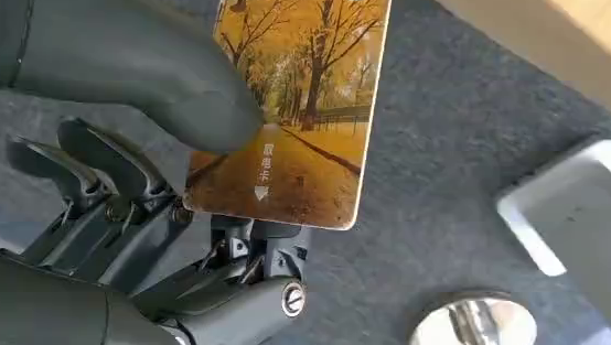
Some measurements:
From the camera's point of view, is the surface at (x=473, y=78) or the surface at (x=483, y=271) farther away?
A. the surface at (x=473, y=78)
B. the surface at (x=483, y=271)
B
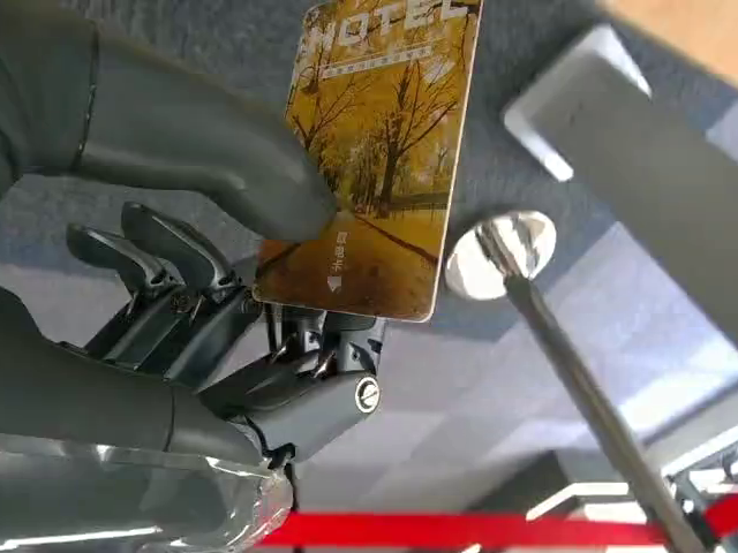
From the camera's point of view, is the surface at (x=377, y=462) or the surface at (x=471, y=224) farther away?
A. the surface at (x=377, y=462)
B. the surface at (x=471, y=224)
A
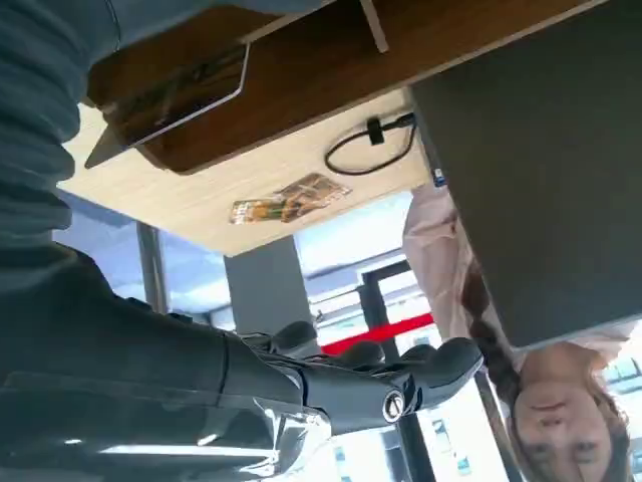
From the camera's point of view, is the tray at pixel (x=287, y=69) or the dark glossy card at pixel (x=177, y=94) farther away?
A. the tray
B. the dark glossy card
A
